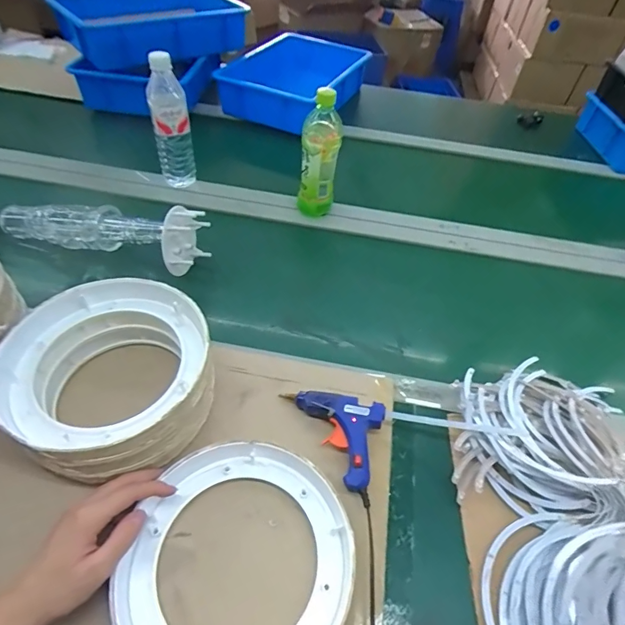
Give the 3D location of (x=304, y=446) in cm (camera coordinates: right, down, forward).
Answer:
(-1.0, 15.9, 48.9)

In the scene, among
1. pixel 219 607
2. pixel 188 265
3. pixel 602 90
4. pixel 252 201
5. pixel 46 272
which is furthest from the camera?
pixel 602 90

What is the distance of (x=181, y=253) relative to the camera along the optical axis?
65.0 centimetres

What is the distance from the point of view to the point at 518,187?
1.465 meters

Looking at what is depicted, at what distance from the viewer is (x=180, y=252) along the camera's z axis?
0.645 metres

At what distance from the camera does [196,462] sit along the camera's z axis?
1.481 feet

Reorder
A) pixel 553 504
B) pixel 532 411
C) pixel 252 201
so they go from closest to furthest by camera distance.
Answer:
pixel 553 504
pixel 532 411
pixel 252 201

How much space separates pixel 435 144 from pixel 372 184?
30.8 cm

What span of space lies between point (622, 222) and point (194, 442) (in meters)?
1.496

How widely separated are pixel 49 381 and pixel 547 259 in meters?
0.847

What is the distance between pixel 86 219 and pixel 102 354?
24.0cm

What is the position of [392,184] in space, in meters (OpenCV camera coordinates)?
(0.263, -0.423, 1.361)

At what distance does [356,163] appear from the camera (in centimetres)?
123.2

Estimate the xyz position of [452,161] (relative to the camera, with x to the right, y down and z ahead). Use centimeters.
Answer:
(46.5, -50.0, 136.4)

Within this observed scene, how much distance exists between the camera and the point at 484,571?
1.337 ft

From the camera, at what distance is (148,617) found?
1.209 ft

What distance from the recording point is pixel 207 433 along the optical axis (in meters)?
0.506

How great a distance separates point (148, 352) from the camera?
571mm

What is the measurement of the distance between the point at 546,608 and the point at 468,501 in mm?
108

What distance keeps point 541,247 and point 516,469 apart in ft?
1.651

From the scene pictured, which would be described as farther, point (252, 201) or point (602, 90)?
point (602, 90)

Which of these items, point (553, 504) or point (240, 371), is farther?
point (240, 371)

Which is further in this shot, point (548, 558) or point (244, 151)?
point (244, 151)
